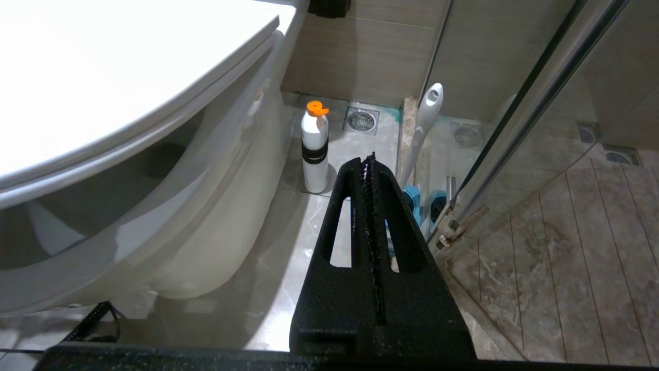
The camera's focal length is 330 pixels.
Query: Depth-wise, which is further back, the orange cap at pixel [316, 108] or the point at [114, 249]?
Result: the orange cap at pixel [316, 108]
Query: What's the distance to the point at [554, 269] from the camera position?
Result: ~0.712 m
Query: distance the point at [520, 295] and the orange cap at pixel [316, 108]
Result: ~0.560 m
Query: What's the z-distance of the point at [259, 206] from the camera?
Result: ~0.740 m
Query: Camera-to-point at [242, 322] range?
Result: ~0.661 m
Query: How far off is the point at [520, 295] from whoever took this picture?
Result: ~0.675 m
